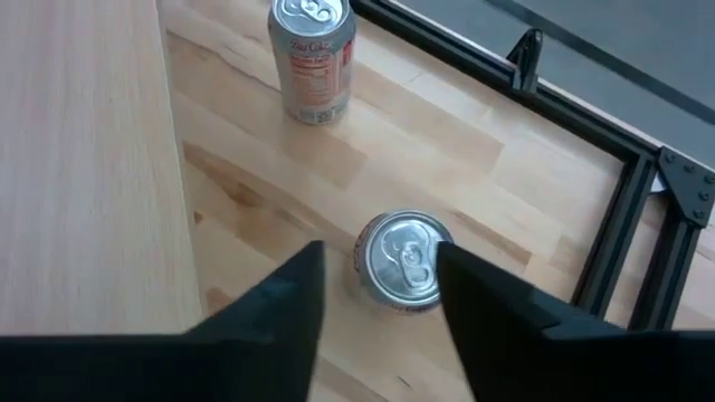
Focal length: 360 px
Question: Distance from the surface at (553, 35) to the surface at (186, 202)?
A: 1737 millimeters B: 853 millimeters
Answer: A

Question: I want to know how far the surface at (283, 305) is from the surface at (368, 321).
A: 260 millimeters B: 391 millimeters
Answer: A

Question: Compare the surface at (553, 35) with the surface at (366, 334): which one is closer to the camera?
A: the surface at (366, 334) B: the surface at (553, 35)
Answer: A

